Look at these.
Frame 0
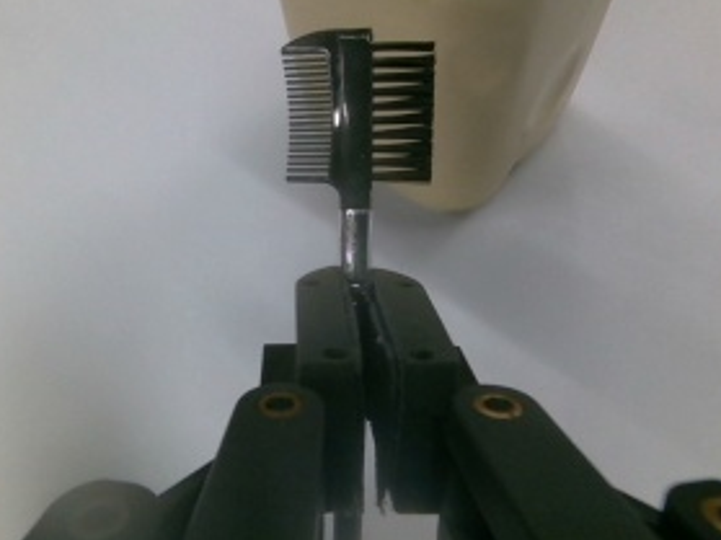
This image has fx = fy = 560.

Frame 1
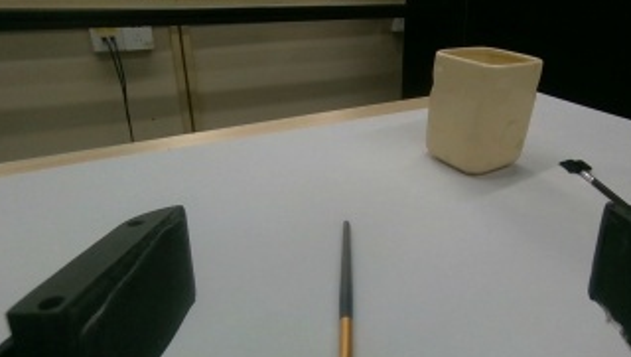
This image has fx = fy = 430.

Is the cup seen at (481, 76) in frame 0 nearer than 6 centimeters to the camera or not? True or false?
False.
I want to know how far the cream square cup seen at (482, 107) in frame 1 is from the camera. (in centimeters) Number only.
38.4
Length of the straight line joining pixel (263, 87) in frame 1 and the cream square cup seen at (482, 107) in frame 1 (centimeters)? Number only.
137.4
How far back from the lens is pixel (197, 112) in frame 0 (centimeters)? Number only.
25.2
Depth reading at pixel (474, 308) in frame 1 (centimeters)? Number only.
25.4
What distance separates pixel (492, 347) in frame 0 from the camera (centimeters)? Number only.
19.9
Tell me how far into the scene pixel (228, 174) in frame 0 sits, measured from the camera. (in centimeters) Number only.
23.6
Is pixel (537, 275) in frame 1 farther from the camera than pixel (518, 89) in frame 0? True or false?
True.
